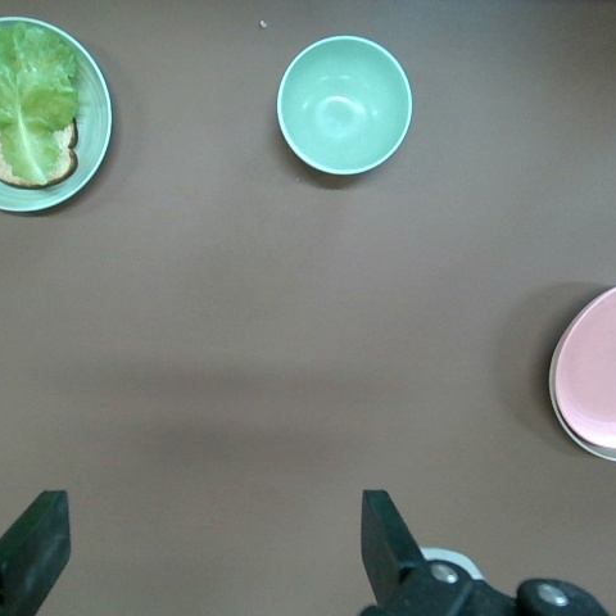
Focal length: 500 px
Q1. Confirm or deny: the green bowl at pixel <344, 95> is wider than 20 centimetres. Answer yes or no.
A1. No.

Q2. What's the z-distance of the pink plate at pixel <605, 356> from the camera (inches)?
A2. I'd estimate 21.7 inches.

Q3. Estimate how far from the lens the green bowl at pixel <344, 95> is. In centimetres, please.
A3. Somewhere near 53.1 centimetres.

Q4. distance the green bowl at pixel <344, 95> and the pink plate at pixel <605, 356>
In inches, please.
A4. Straight line: 16.1 inches.

